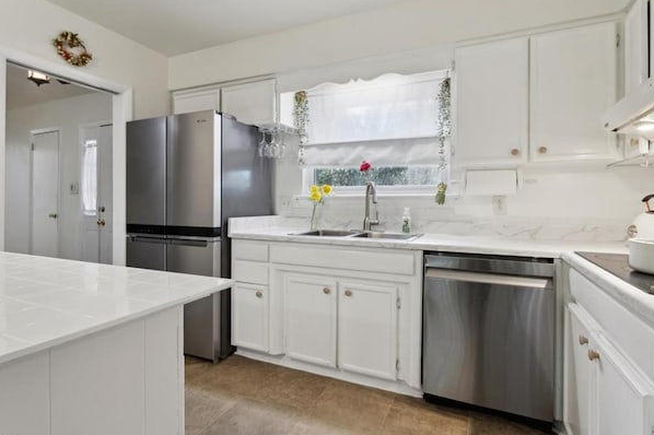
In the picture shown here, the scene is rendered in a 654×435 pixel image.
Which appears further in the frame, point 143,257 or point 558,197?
point 143,257

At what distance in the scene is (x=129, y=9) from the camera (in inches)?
97.6

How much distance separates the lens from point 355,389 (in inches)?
80.2

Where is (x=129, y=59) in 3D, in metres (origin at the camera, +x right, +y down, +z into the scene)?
(-1.72, -1.38, 2.92)

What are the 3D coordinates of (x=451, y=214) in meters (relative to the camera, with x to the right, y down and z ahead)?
(0.88, -0.02, 2.34)

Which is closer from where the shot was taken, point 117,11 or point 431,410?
point 431,410

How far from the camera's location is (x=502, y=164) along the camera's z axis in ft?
6.68

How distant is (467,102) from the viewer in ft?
6.84

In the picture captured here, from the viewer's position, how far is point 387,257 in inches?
75.9

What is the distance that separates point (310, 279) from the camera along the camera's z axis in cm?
217

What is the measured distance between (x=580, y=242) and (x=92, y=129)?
5.06 metres

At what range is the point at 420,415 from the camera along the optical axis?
1779mm

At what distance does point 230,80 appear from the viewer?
298cm

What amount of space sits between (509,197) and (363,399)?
156 cm

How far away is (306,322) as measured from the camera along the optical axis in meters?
2.19

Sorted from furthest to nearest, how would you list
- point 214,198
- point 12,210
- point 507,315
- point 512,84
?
1. point 12,210
2. point 214,198
3. point 512,84
4. point 507,315

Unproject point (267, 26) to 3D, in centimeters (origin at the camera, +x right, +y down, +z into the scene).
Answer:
(-48, -154, 267)

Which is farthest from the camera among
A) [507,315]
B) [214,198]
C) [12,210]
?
[12,210]

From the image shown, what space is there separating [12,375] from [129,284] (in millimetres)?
381

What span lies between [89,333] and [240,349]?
2.00m

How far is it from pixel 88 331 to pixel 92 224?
4.24 m

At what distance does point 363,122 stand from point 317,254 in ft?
3.80

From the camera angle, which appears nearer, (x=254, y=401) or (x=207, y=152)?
(x=254, y=401)
